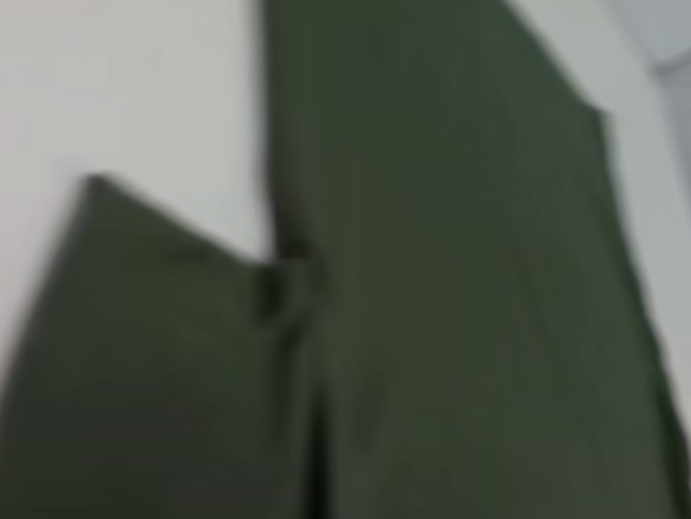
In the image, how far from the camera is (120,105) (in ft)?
0.840

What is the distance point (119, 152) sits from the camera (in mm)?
249

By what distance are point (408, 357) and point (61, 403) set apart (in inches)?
7.02

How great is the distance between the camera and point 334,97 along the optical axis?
368mm

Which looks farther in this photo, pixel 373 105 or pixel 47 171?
pixel 373 105

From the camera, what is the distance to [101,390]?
8.41 inches

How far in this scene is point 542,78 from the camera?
0.669 metres

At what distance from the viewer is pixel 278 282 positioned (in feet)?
0.958

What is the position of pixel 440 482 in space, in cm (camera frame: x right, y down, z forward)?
(4.0, 9.5, 33.9)

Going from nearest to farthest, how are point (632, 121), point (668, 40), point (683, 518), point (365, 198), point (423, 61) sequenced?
1. point (365, 198)
2. point (423, 61)
3. point (683, 518)
4. point (632, 121)
5. point (668, 40)

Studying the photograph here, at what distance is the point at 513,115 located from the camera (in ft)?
1.890

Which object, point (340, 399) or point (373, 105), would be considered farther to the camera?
point (373, 105)

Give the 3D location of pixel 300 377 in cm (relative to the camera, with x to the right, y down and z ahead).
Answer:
(-1.6, 4.3, 28.5)

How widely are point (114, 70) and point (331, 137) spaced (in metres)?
0.119

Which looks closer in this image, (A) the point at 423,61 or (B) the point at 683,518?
(A) the point at 423,61

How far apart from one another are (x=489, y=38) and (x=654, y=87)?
22.98 inches

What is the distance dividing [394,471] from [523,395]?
0.478 ft

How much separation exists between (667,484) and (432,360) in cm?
31.6

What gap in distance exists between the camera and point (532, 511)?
0.400 metres

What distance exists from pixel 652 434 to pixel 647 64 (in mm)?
671

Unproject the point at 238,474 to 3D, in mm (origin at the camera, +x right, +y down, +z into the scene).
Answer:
(-33, 67, 245)

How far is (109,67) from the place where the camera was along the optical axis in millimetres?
257

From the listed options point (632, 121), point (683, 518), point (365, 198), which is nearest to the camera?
point (365, 198)
